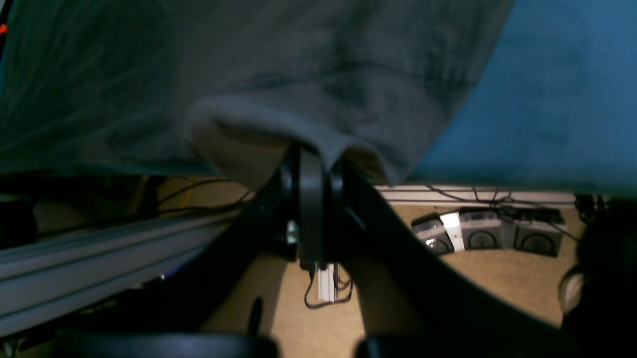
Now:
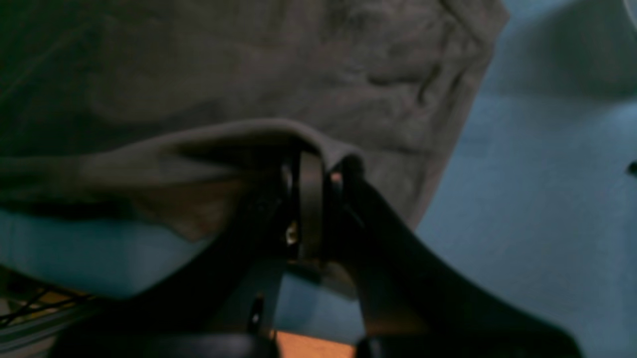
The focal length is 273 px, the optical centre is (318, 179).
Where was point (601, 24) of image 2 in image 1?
out of view
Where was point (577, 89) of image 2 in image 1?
out of view
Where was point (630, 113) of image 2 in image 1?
out of view
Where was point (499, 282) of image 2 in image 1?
[594, 82]
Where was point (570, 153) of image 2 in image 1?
out of view
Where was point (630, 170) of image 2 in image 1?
out of view
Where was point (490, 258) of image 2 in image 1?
[581, 55]
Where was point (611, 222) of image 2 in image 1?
out of view
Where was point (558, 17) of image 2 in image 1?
out of view
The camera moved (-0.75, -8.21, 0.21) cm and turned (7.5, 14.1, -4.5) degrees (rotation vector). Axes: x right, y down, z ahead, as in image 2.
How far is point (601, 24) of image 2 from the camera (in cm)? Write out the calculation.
Match in image 1: out of view, so can't triangulate
Depth by eye: about 16.9 cm
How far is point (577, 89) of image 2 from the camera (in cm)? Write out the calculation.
Match in image 1: out of view, so can't triangulate
Depth by eye: about 16.8 cm
